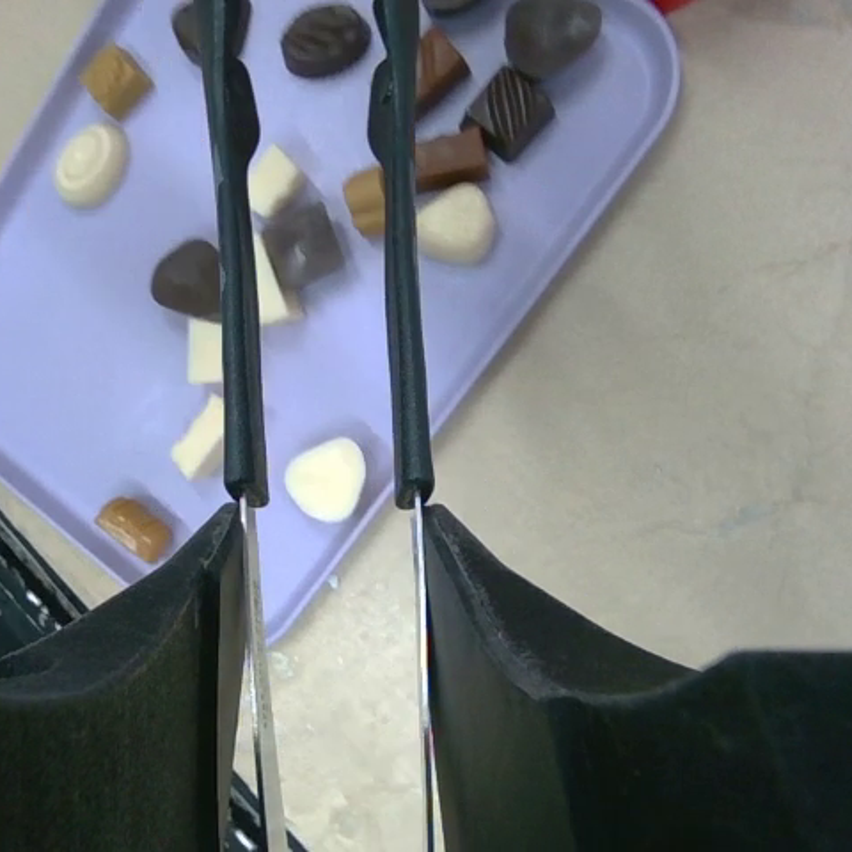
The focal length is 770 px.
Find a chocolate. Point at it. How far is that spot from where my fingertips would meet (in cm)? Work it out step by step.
Where the fingertips would meet: pixel (334, 517), depth ≈ 15.0 cm
Chocolate: pixel (508, 114), depth ≈ 28.5 cm
Ahead = object depth − fingertip depth = 28.5 − 15.0 = 13.5 cm
Right of the fingertips ≈ 6.3 cm
Down from the fingertips ≈ -13.5 cm
Distance = √(ahead² + right² + down²) = √(13.5² + 6.3² + (-13.5)²) = 20.1 cm
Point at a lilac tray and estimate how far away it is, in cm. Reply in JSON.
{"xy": [48, 350], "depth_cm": 35.0}
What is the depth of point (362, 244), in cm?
31.4
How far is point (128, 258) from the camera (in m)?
0.338
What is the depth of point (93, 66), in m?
0.320
